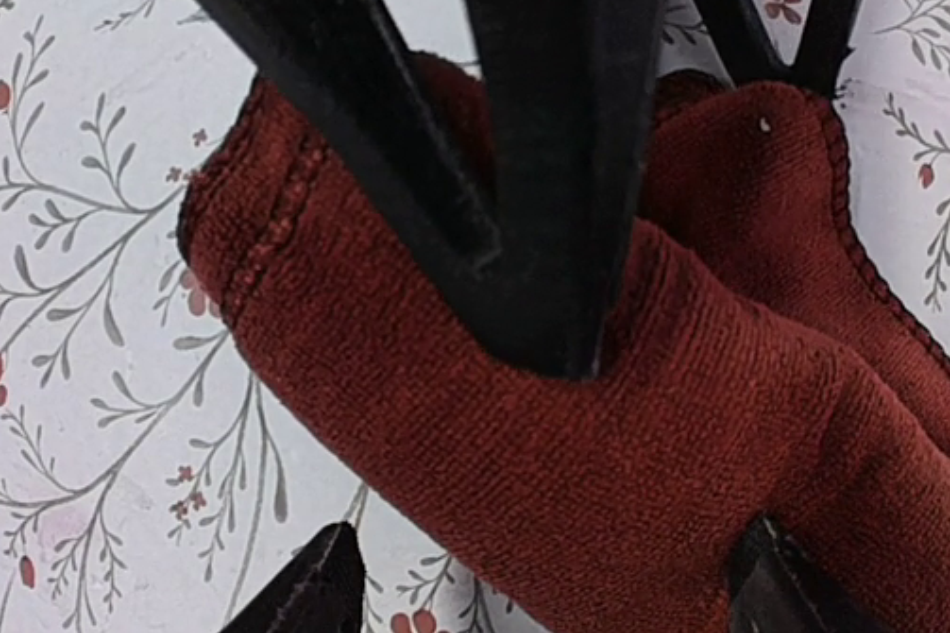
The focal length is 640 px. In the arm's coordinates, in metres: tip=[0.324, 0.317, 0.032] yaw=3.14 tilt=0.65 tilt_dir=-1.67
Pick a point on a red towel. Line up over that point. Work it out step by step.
Red towel: pixel (603, 497)
Spot straight below the gripper: (545, 554)
Gap right in the image ~ 0.006 m
Gap up in the image ~ 0.014 m
Image right, in the arm's axes = (cos(yaw), sin(yaw)) = (cos(3.14), sin(3.14)) = (-1.000, 0.002)
Image up, in the arm's axes = (-sin(yaw), cos(yaw)) = (-0.002, -1.000)
Move = gap right * image right + gap up * image up = 0.006 * (-1.000, 0.002) + 0.014 * (-0.002, -1.000) = (-0.006, -0.014) m
Target = tip + move = (0.324, 0.317) + (-0.006, -0.014) = (0.318, 0.303) m
Distance to move = sqrt((-0.006)**2 + (-0.014)**2) = 0.015 m
Lined up before moving (within 0.02 m)? 0.015 < 0.02, so yes
